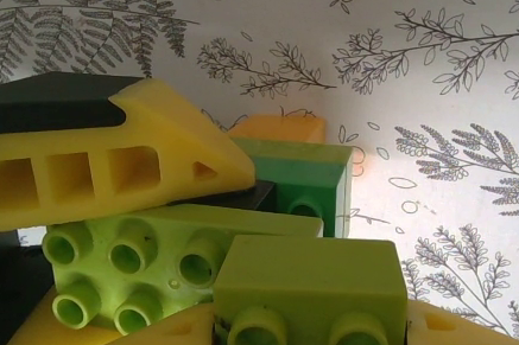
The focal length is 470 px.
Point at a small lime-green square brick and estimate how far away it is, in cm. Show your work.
Pixel: (311, 308)
Endpoints: (216, 336), (404, 336)
Span in pixels = 404 − 216 = 188 px
Physical span ≈ 3.1 cm
Distance = focal length × physical span ÷ span in pixels = 470 × 3.1 ÷ 188 = 7.8 cm
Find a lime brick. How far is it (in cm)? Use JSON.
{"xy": [132, 269], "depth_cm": 10.1}
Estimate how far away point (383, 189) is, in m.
0.196
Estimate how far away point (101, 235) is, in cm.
10.2
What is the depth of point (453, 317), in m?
0.083
